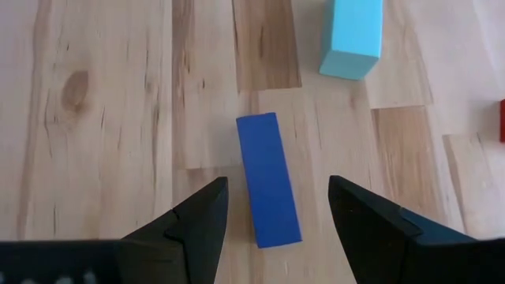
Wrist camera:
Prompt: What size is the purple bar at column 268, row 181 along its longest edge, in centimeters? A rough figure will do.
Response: That's around 8 cm.

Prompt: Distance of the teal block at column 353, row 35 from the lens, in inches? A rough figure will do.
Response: Close to 6 in.

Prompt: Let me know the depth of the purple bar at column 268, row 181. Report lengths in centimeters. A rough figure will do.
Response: The purple bar at column 268, row 181 sits about 15 cm away.

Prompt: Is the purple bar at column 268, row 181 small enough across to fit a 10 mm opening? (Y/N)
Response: N

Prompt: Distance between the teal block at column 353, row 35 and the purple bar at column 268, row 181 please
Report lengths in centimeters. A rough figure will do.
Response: My estimate is 10 cm.

